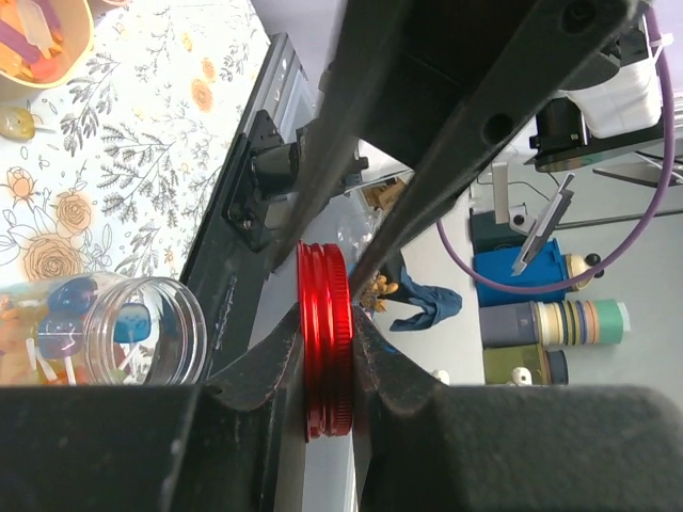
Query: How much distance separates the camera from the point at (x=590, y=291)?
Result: 250.7 centimetres
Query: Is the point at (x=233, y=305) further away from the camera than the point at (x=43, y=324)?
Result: yes
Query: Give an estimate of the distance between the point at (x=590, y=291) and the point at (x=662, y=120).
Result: 249.3 centimetres
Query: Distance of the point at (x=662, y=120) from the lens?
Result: 37.7 centimetres
